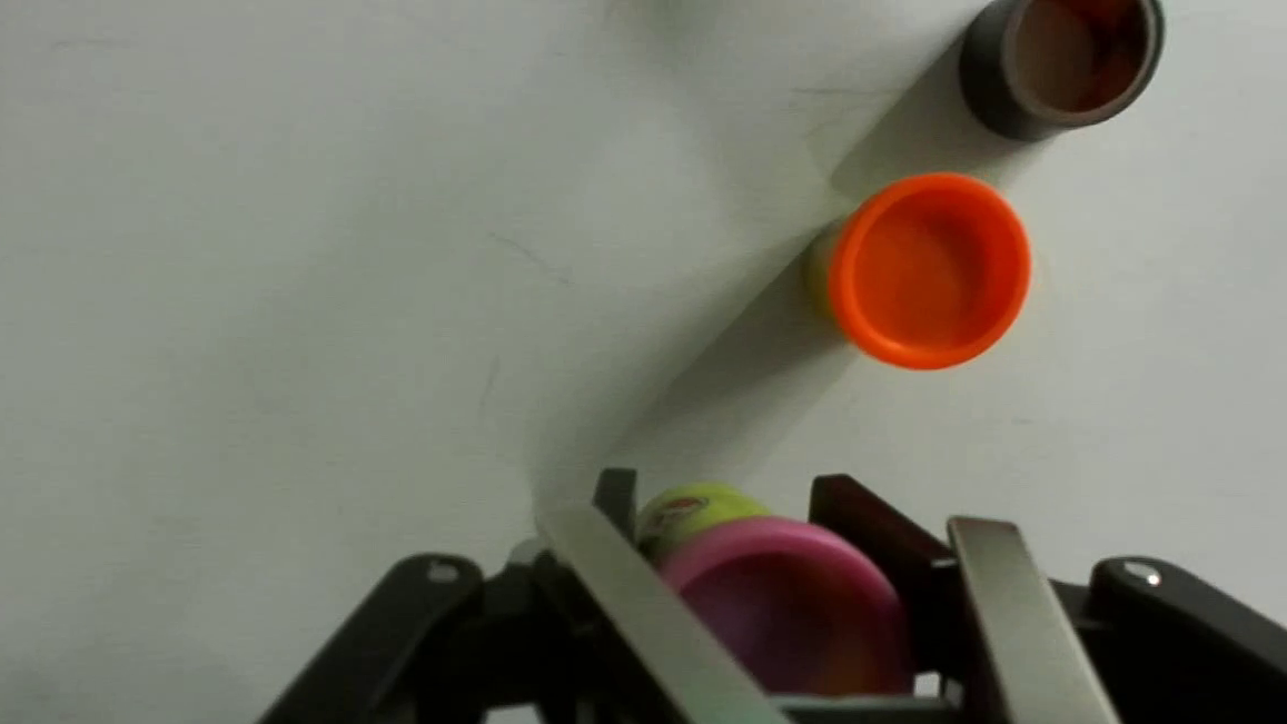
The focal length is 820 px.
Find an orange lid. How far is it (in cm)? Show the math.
Location: (928, 275)
Edge pixels: (830, 271), (1029, 271)
Apparent span = 1029 - 830 = 199 px
True span ≈ 5.2 cm
Distance = focal length × true span / apparent span = 820 × 5.2 / 199 = 21.4 cm
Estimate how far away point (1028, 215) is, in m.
0.27
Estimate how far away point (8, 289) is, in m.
0.27
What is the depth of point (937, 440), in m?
0.28
